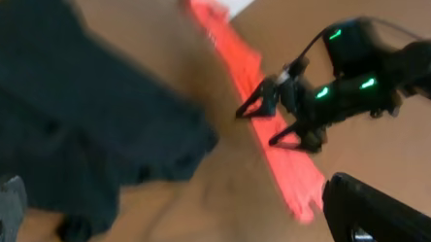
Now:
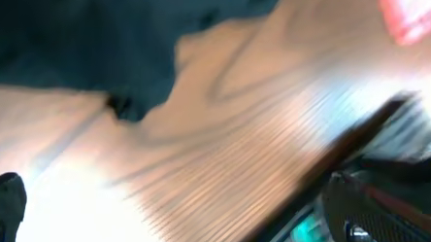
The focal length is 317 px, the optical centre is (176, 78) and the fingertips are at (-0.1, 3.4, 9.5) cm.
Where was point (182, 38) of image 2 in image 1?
[123, 188]
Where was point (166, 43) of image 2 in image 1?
[113, 184]
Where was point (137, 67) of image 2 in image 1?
[91, 197]
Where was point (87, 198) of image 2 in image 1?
out of view
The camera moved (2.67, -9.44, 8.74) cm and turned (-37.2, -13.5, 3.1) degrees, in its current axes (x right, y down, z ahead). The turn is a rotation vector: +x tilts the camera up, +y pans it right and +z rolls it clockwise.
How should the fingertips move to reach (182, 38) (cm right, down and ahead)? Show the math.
Same point in image 1: (123, 188)
Lens distortion: small
With the camera's turn undone = (123, 188) rotated by (37.2, 13.5, -3.1) degrees = (201, -26)
Disparity in y = -26 - 38 = -64 px
Pixels from centre = -26 - 78 = -104 px
Depth = (focal length · move down - pixels from centre · move ahead) / disparity = (317 · (-9.44) - (-104) · 8.74) / (-64) = (-2992.48 - (-908.96)) / (-64) = -2083.52 / (-64) = 32.6 cm
Right of the camera = (x - centre x) · depth / focal length = (182 - 176) · 32.6 / 317 = 0.6 cm
Down from the camera = (y - centre y) · depth / focal length = (38 - 78) · 32.6 / 317 = -4.1 cm
Offset = (right, down, depth) - fingertips = (0.6, -4.1, 32.6) - (-0.1, 3.4, 9.5) = (0.7, -7.5, 23.1) cm
Between the fingers? no
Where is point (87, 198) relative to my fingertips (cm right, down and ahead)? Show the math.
Same point in image 1: out of view, so can't triangulate
Estimated depth ≈ 26.3 cm
Right of the camera = (x - centre x) · depth / focal length = (87 - 176) · 26.3 / 317 = -7.4 cm
Down from the camera = (y - centre y) · depth / focal length = (198 - 78) · 26.3 / 317 = 10.0 cm
Offset = (right, down, depth) - fingertips = (-7.4, 10.0, 26.3) - (-0.1, 3.4, 9.5) = (-7.3, 6.6, 16.8) cm
Between the fingers? no
